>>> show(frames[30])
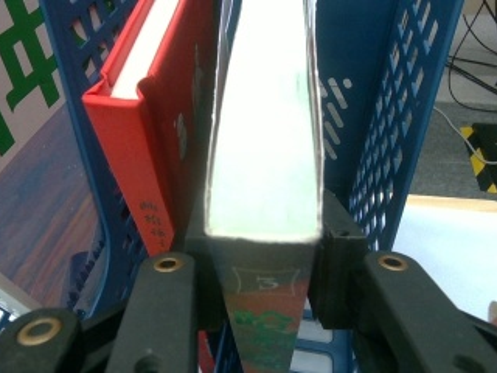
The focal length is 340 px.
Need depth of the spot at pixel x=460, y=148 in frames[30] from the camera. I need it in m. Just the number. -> 1.302
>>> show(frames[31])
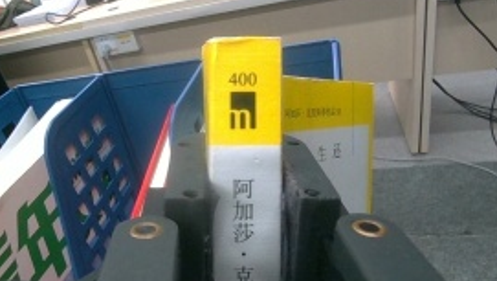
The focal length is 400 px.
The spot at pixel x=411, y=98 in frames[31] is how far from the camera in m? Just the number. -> 1.572
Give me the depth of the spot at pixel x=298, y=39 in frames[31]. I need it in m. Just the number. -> 1.420
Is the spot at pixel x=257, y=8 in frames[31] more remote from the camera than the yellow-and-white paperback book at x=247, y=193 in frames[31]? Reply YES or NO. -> YES
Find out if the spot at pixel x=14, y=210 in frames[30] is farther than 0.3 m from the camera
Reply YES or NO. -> NO
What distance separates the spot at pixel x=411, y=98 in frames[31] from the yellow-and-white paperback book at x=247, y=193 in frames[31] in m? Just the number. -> 1.613
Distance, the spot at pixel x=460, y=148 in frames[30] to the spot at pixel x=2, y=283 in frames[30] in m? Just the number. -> 1.482
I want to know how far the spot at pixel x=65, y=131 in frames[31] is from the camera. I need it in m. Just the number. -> 0.239
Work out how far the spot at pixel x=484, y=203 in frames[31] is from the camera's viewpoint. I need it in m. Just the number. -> 1.380
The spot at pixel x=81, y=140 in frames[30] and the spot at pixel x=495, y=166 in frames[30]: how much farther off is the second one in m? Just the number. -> 1.028
